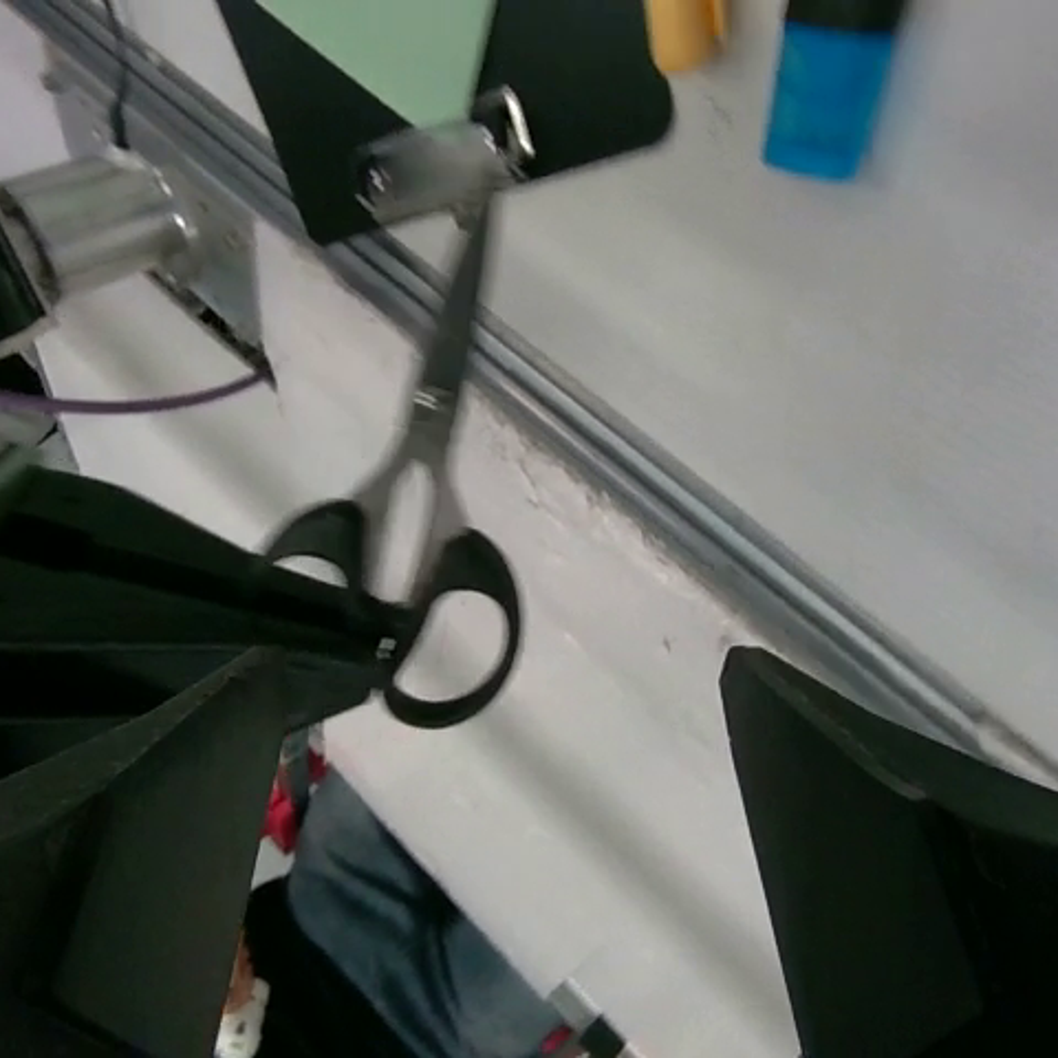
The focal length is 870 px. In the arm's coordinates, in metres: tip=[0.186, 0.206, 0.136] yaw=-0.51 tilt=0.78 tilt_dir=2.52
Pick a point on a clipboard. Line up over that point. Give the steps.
Clipboard: at (457, 67)
Spot straight below the gripper: (910, 333)
Offset right in the picture ≈ -0.167 m
Offset up in the picture ≈ 0.035 m
Picture right, in the arm's axes = (cos(yaw), sin(yaw)) = (cos(-0.51), sin(-0.51)) = (0.873, -0.488)
Picture up, in the arm's axes = (-sin(yaw), cos(yaw)) = (0.488, 0.873)
Move = offset right × picture right + offset up × picture up = -0.167 × (0.873, -0.488) + 0.035 × (0.488, 0.873) = (-0.129, 0.112) m
New position = tip + move = (0.186, 0.206) + (-0.129, 0.112) = (0.057, 0.318) m
Length of the move = √((-0.129)² + 0.112²) = 0.171 m
Already lined up (within 0.02 m)? 0.171 ≥ 0.02, so no
